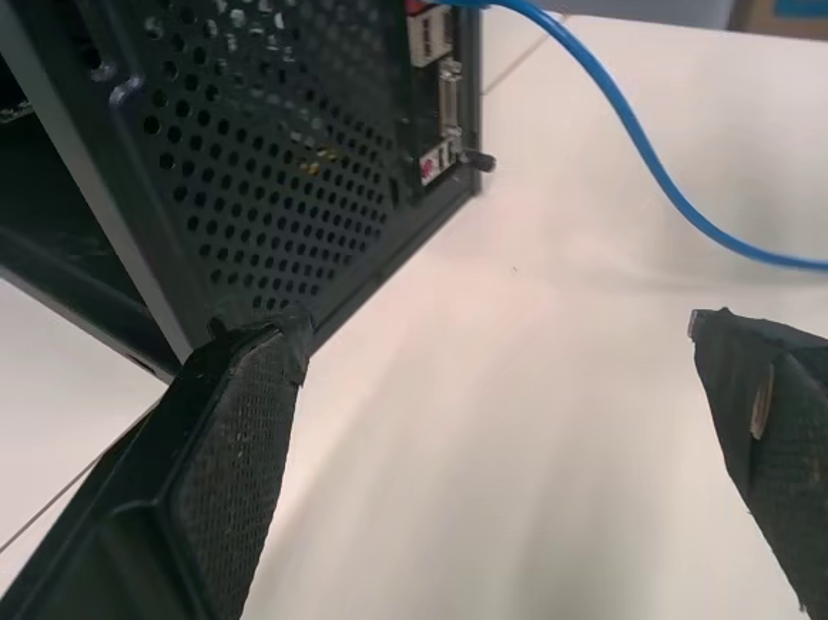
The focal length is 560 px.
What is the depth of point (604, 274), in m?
0.273
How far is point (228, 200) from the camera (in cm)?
17.3
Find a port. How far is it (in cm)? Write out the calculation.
Location: (429, 29)
Opposite edges: (429, 9), (431, 62)
Apparent size = √((431 - 429)² + (62 - 9)²) = 53 px
True size ≈ 2.1 cm
Distance = focal length × true size / apparent size = 560 × 2.1 / 53 = 22.2 cm
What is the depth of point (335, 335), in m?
0.253
